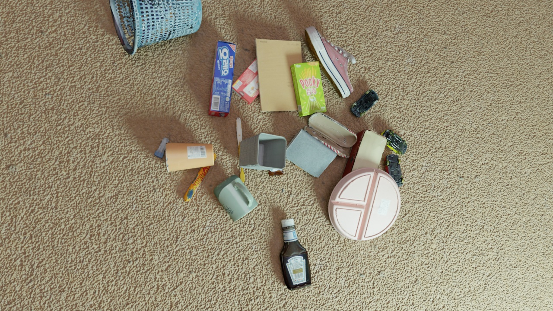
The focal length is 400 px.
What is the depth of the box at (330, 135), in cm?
118.5
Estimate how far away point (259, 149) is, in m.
1.046
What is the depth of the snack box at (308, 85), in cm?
119.4
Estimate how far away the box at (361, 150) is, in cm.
120.4
